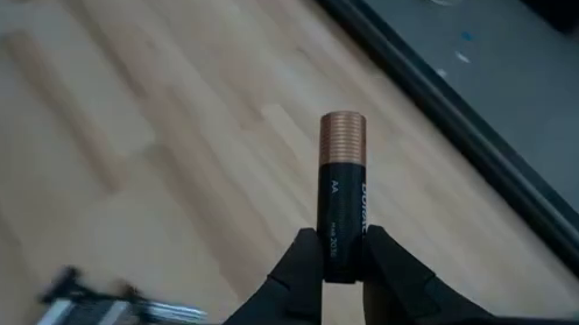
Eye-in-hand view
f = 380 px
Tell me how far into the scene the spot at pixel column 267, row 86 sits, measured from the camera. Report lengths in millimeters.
About 402 mm.
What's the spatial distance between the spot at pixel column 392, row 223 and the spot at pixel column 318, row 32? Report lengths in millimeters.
About 241 mm.
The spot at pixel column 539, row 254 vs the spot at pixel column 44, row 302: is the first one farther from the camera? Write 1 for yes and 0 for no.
1
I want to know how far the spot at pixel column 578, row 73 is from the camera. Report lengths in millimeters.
About 1861 mm.
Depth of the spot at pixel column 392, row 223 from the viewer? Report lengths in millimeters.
About 355 mm.
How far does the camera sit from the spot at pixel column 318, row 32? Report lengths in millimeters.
About 455 mm.
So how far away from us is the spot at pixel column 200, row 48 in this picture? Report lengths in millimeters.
About 409 mm.
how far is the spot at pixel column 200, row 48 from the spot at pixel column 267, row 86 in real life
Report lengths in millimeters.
About 82 mm.
